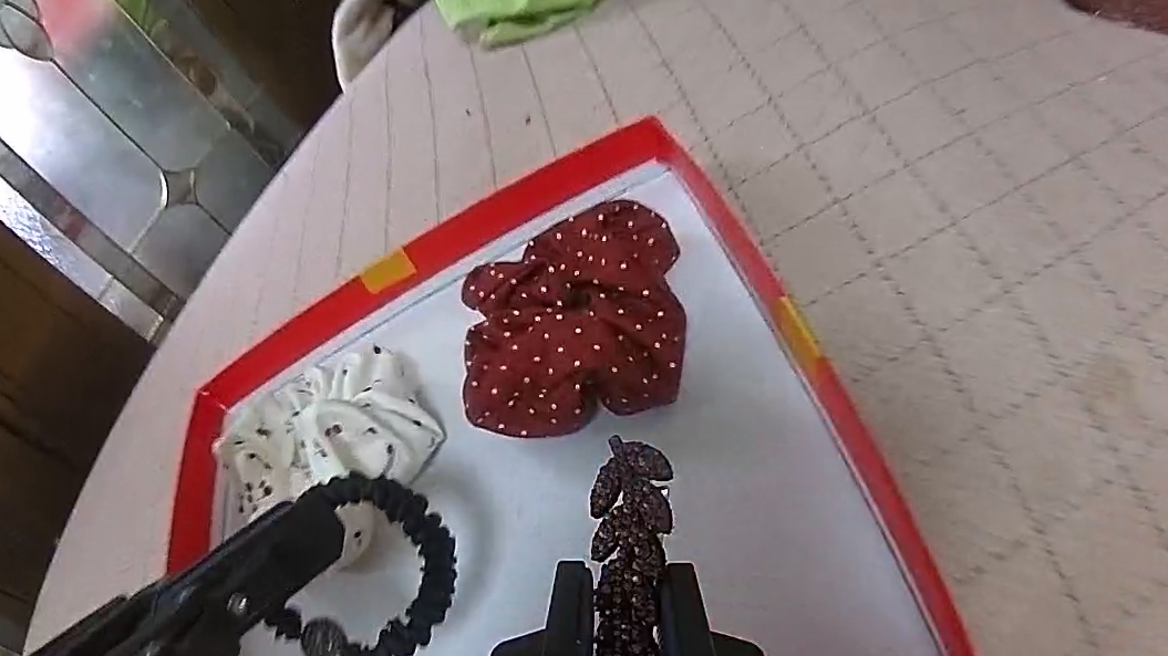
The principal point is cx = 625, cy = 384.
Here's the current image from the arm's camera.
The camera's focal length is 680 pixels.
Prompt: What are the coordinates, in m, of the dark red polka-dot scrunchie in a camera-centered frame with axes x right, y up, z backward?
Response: (-0.009, 0.024, -0.200)

